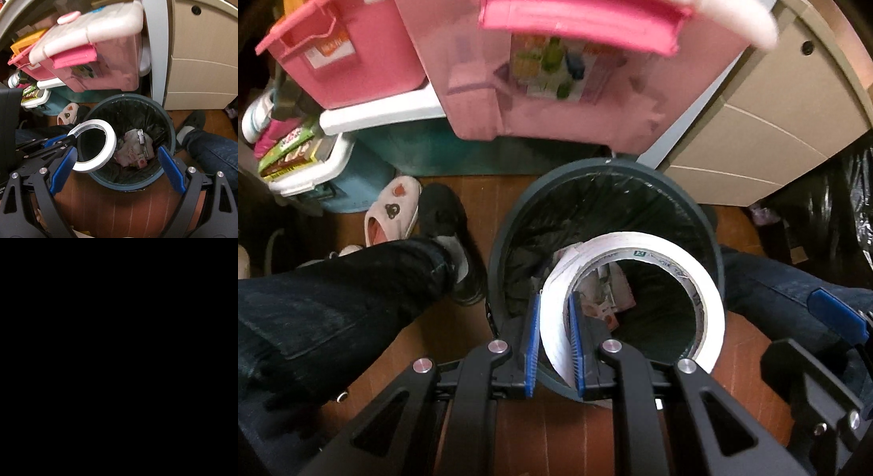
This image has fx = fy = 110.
### If you measured from the camera, would the bin seen at column 170, row 124 or the wooden floor seen at column 117, row 207 be closer?
Between the bin seen at column 170, row 124 and the wooden floor seen at column 117, row 207, the one closer to the camera is the bin.

### Estimate the camera's range to the spot at column 190, row 70.
Along the camera's viewing axis, the spot at column 190, row 70 is 26.7 cm out.

### What is the direct line distance between the bin seen at column 170, row 124 and the wooden floor seen at column 117, row 207?
Measured in 3D, the distance from the bin seen at column 170, row 124 to the wooden floor seen at column 117, row 207 is 51.2 cm.

### The spot at column 163, row 106 — depth?
By my estimate, the spot at column 163, row 106 is 52.4 cm from the camera.

### Depth estimate for the spot at column 161, row 46, please.
In this image, the depth of the spot at column 161, row 46 is roughly 23.0 cm.

### between the spot at column 116, row 80 and the spot at column 133, row 133 which is further from camera
Depth comparison of the spot at column 116, row 80 and the spot at column 133, row 133: the farther is the spot at column 133, row 133.

### distance from camera to the spot at column 195, row 118?
Measured from the camera, the spot at column 195, row 118 is 45.9 cm away.

### How far is the spot at column 177, row 182 away from the spot at column 116, row 80?
The segment joining the spot at column 177, row 182 and the spot at column 116, row 80 has a length of 25.9 cm.

